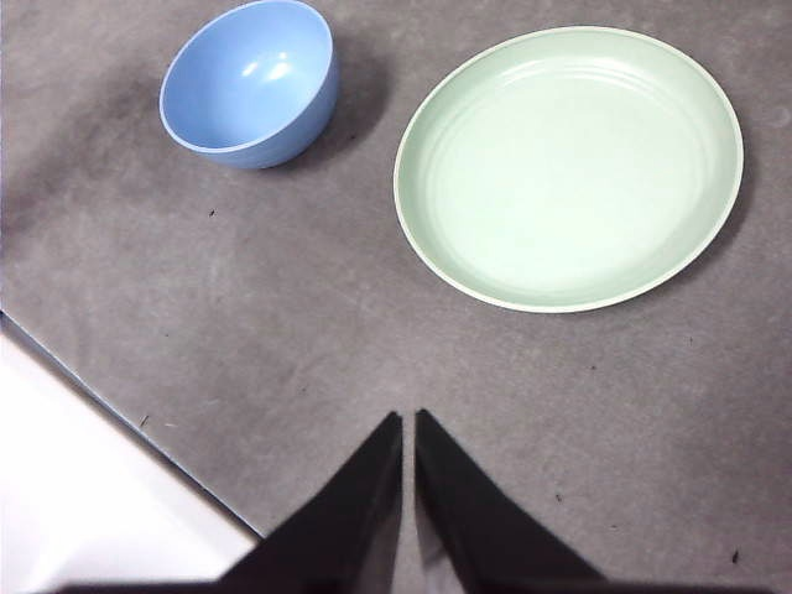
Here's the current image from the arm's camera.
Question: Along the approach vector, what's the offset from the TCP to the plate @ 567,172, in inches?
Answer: Approximately 9.8 inches.

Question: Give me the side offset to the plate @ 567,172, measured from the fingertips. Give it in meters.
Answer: Right: 0.101 meters.

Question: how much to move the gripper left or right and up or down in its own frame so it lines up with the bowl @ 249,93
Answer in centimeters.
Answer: Left: 12.6 centimeters and up: 6.1 centimeters.

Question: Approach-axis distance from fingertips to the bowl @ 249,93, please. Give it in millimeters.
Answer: Approximately 375 millimeters.

